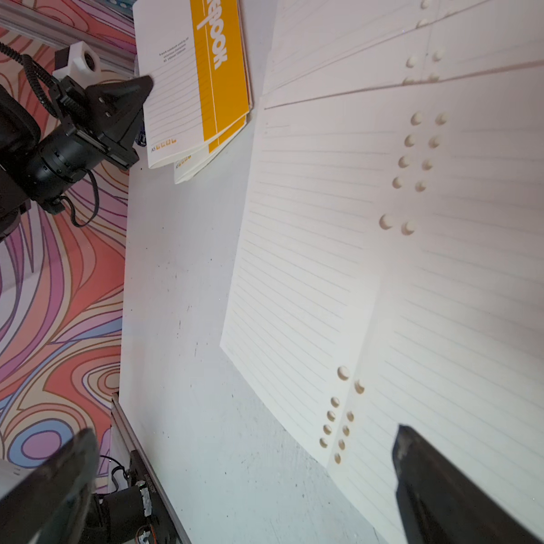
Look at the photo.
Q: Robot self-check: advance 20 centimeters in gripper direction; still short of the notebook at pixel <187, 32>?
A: Yes
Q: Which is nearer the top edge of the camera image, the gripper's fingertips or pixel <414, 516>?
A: The gripper's fingertips
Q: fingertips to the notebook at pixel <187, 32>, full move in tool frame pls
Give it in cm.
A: Left: 7.1 centimeters / up: 15.9 centimeters / forward: 35.4 centimeters
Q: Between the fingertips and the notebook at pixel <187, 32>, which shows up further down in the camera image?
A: The fingertips
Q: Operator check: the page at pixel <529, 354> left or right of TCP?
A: Right
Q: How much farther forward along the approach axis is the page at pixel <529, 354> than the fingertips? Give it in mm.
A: 31 millimeters
